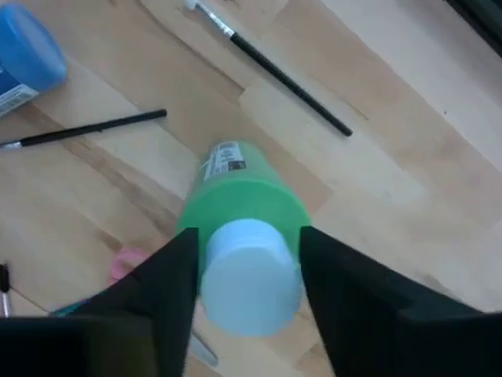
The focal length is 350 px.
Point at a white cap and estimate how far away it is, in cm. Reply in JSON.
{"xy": [249, 290], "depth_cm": 9.1}
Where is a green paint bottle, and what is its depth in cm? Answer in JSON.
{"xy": [244, 211], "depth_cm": 10.9}
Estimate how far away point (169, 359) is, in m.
0.067
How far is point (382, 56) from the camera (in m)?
0.234
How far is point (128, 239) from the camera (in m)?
0.261
